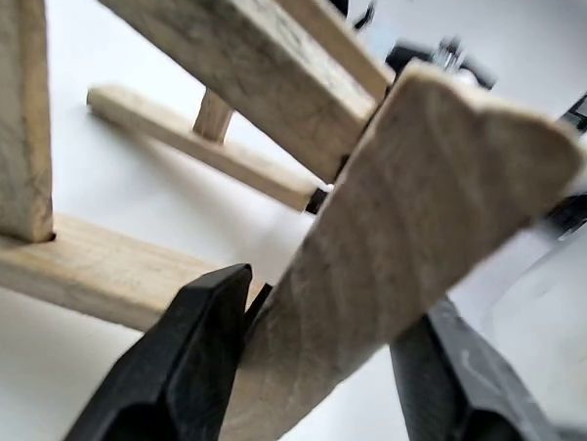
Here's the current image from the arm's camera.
depth of the surface at (361, 331)
Answer: about 6.3 cm
depth of the surface at (376, 252)
Answer: about 5.9 cm
depth of the surface at (579, 439)
Answer: about 15.7 cm
depth of the surface at (394, 284)
Answer: about 6.0 cm
depth of the surface at (539, 304)
Answer: about 23.2 cm
depth of the surface at (253, 421)
Answer: about 8.8 cm
What's the camera depth reading for the surface at (558, 422)?
Answer: about 16.9 cm
